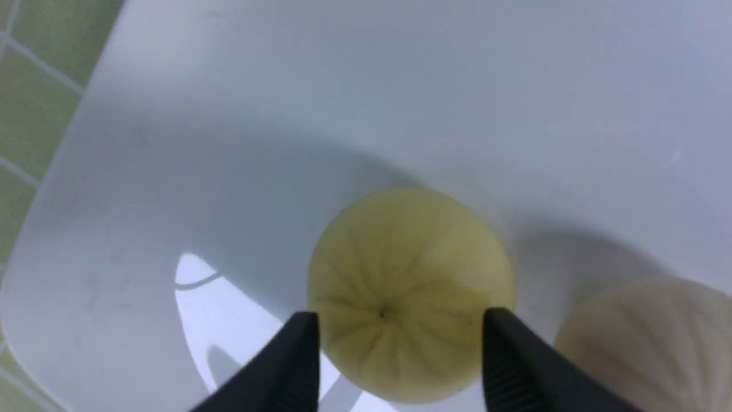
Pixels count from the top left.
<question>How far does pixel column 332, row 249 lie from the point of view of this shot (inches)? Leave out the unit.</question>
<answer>5.1</answer>
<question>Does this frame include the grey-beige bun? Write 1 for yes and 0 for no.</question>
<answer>1</answer>
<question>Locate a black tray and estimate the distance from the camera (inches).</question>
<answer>Not in view.</answer>
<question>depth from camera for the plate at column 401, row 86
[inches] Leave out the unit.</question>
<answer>6.0</answer>
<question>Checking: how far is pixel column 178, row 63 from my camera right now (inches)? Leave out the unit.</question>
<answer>6.4</answer>
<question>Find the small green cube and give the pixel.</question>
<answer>Can't see any small green cube.</answer>
